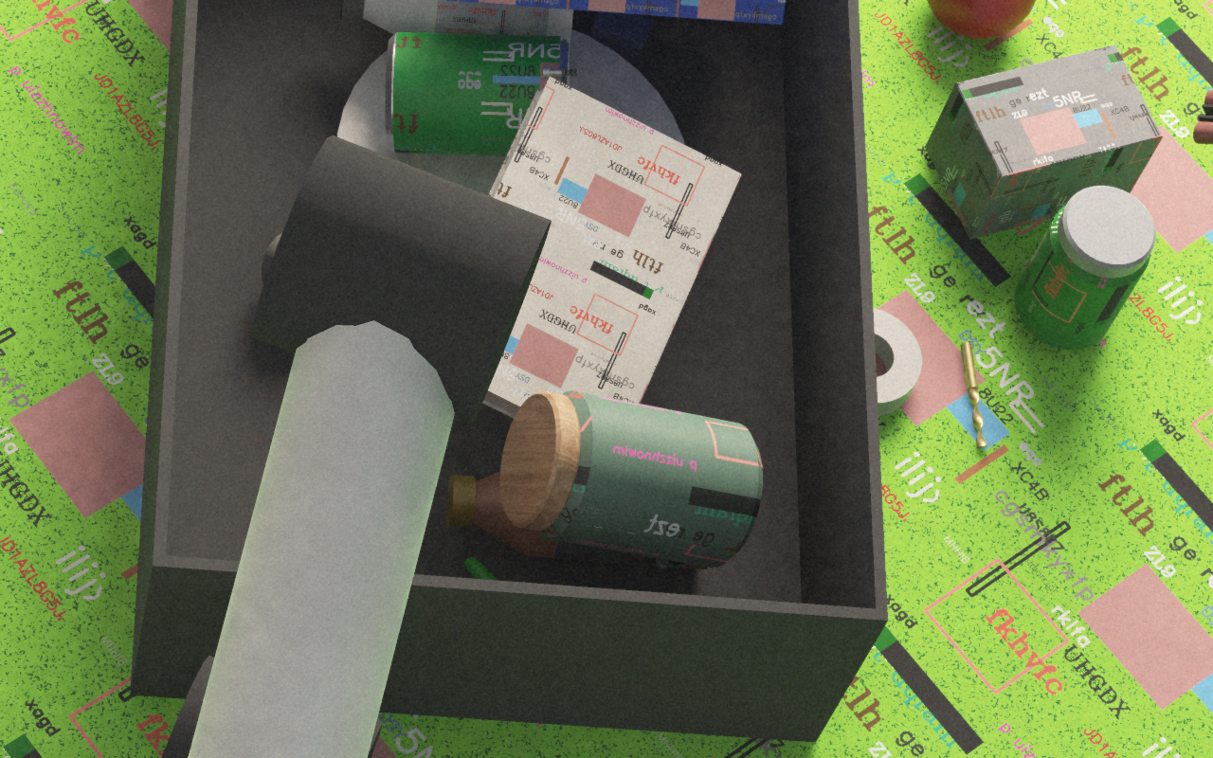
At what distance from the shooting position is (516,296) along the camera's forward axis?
1472 millimetres

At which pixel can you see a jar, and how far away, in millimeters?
(1085, 267), 2227 millimeters

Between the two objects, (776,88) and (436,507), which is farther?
(776,88)

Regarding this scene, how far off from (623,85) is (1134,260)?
34.6 cm

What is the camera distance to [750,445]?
2.071 m

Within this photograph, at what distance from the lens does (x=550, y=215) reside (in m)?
2.138

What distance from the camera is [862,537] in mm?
2046

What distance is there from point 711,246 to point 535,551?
0.264 metres

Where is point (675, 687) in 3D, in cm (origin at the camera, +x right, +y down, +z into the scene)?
(3.9, 17.5, 207.7)

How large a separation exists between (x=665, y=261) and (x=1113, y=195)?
29.5 centimetres

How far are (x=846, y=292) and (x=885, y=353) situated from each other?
14.7cm

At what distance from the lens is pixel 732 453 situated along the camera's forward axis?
2061mm

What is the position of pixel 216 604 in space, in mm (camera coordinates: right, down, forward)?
(-210, 122, 1978)

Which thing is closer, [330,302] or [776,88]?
[330,302]

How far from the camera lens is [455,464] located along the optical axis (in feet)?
7.177

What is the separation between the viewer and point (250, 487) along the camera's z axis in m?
2.155

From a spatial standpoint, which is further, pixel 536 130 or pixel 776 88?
pixel 776 88

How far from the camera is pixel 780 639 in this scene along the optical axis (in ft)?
6.629
